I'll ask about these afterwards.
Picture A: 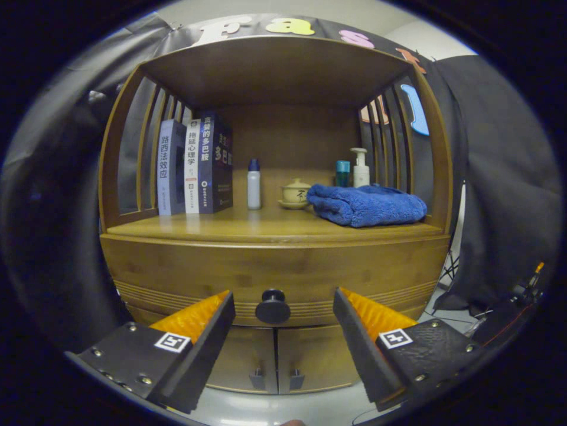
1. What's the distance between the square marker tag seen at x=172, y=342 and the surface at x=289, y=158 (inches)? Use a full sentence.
Between the square marker tag seen at x=172, y=342 and the surface at x=289, y=158, the distance is 22.1 in.
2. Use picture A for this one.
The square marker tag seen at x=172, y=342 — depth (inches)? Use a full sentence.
From where the picture was taken, the square marker tag seen at x=172, y=342 is about 2.3 in away.
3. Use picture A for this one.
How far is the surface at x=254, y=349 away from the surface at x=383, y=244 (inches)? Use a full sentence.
The Euclidean distance from the surface at x=254, y=349 to the surface at x=383, y=244 measures 10.4 in.
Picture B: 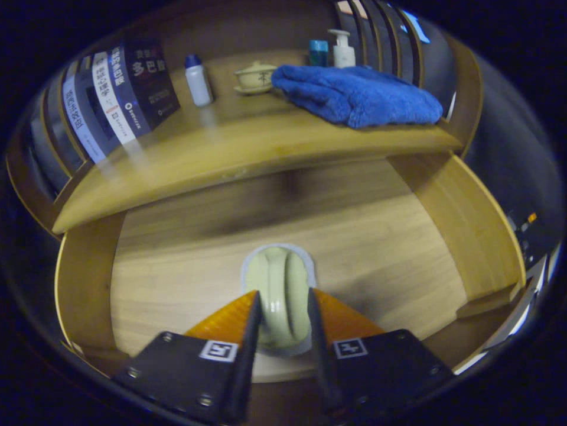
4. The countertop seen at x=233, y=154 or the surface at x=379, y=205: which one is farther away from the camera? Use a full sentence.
For the countertop seen at x=233, y=154 versus the surface at x=379, y=205, the deeper object is the surface at x=379, y=205.
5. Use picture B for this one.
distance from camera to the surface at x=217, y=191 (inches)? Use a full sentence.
The camera depth at the surface at x=217, y=191 is 11.5 in.
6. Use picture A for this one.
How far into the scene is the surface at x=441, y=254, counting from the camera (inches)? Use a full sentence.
In camera coordinates, the surface at x=441, y=254 has a depth of 8.8 in.
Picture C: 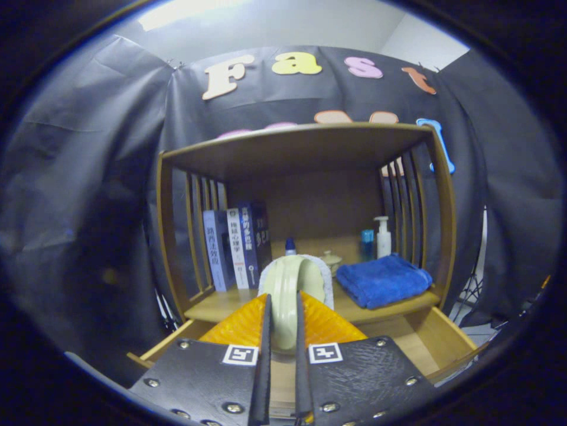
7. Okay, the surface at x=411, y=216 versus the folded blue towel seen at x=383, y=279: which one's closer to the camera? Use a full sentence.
Of the folded blue towel seen at x=383, y=279 and the surface at x=411, y=216, the one nearer the lens is the folded blue towel seen at x=383, y=279.
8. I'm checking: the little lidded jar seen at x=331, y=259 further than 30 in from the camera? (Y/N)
N
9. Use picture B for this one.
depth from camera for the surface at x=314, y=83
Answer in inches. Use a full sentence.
The camera is separated from the surface at x=314, y=83 by 5.6 in.
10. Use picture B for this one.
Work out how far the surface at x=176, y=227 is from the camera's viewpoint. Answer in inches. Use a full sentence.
The surface at x=176, y=227 appears at a camera distance of 9.9 in.
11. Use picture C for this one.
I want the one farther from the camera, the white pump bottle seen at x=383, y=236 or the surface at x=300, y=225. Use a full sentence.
Between the surface at x=300, y=225 and the white pump bottle seen at x=383, y=236, the one that lies farther from the camera is the surface at x=300, y=225.
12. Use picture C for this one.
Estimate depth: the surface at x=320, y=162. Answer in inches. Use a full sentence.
The surface at x=320, y=162 lies at roughly 20.1 in from the camera.
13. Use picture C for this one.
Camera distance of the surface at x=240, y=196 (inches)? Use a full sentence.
The surface at x=240, y=196 is at a depth of 26.2 in.
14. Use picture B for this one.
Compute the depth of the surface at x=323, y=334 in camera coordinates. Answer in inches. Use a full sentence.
The surface at x=323, y=334 has a depth from the camera of 3.1 in.
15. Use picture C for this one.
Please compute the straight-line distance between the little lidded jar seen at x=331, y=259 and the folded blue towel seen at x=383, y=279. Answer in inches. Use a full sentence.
Taking depth into account, the little lidded jar seen at x=331, y=259 and the folded blue towel seen at x=383, y=279 are 7.7 in apart.
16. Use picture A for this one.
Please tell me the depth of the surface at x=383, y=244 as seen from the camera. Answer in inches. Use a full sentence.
In camera coordinates, the surface at x=383, y=244 has a depth of 8.3 in.
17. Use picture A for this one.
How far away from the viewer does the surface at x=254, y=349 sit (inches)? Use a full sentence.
Along the camera's viewing axis, the surface at x=254, y=349 is 9.1 in out.
